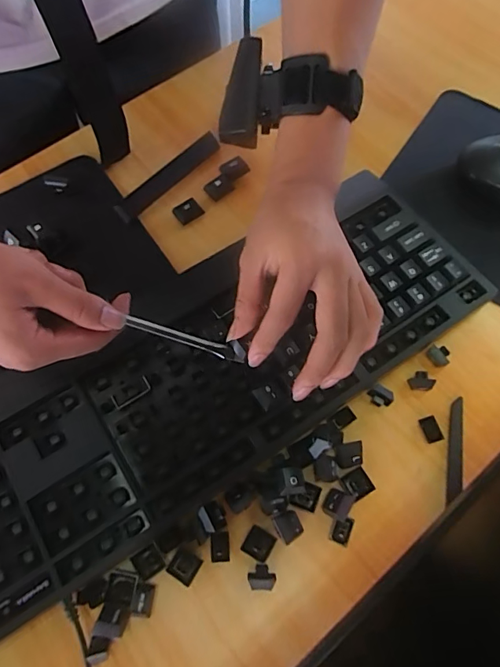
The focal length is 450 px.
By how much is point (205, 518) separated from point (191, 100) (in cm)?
38.2

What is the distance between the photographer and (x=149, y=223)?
1.259ft

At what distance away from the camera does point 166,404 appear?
317 millimetres

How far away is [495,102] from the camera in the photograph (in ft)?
1.44

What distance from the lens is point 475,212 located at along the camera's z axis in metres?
0.39

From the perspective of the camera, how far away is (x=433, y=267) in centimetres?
33.9

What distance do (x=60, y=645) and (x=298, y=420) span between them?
0.20m

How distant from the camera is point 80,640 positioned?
0.859 ft

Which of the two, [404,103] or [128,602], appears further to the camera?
[404,103]

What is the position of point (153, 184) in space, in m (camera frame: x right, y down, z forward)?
(-0.085, -0.132, 0.397)

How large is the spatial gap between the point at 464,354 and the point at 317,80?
0.733 ft

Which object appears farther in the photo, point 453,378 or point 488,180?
point 488,180

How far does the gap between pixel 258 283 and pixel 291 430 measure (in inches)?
4.11

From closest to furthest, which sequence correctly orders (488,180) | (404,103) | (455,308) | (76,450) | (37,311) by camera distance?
(37,311) → (76,450) → (455,308) → (488,180) → (404,103)

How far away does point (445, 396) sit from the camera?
0.33 m

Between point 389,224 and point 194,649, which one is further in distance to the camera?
point 389,224

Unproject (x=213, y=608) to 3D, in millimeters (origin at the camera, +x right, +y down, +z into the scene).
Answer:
(-23, 171, 279)

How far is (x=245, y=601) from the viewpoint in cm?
27.9

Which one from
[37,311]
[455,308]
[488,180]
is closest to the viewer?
[37,311]

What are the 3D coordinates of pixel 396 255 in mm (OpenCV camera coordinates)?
(112, -60, 342)

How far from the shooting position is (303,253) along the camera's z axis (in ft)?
0.90

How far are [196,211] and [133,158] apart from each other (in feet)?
0.29

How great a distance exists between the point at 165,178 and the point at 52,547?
301 mm
